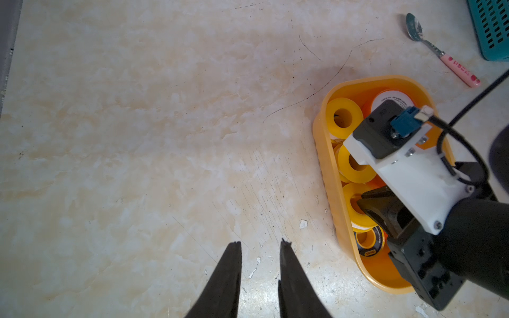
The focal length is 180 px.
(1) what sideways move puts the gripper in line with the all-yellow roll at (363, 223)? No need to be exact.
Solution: right: 5 inches
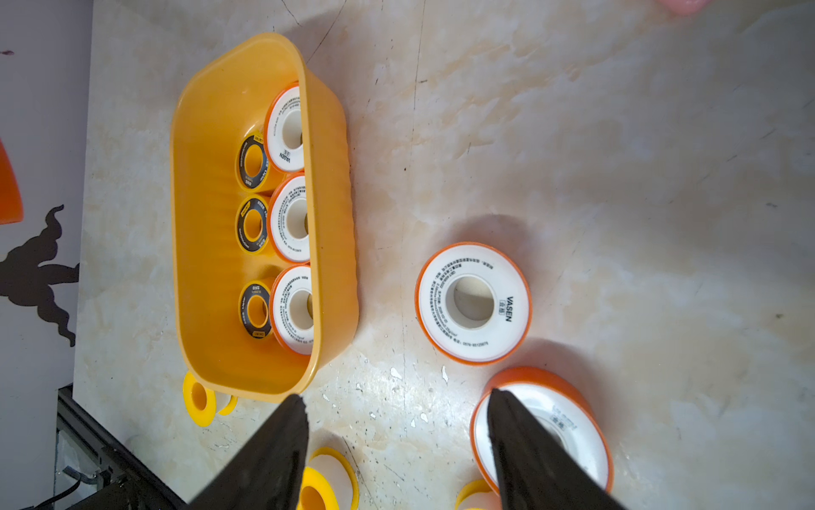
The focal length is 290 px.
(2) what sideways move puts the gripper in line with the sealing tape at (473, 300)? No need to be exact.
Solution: right: 2 inches
